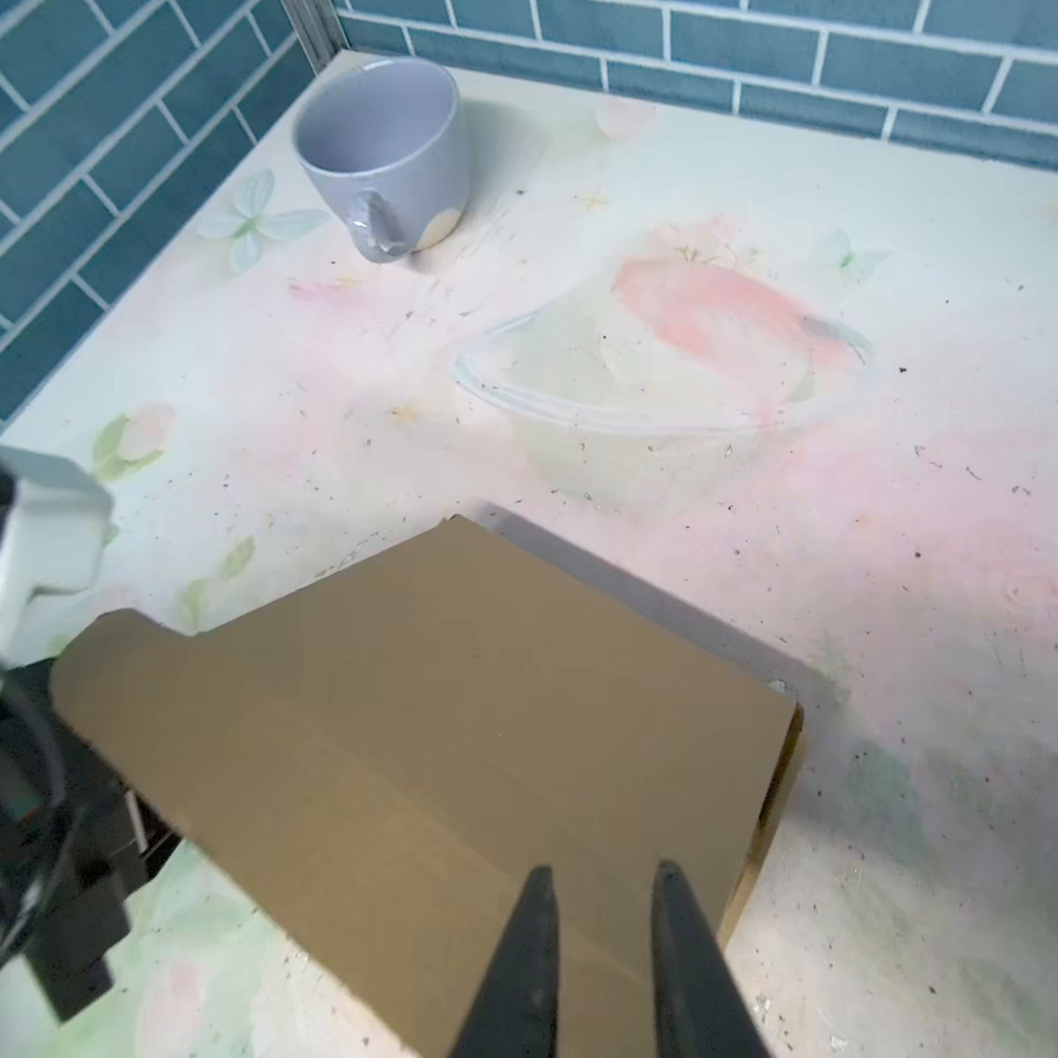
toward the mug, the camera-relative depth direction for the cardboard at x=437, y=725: farther
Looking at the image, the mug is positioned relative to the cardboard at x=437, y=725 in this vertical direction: up.
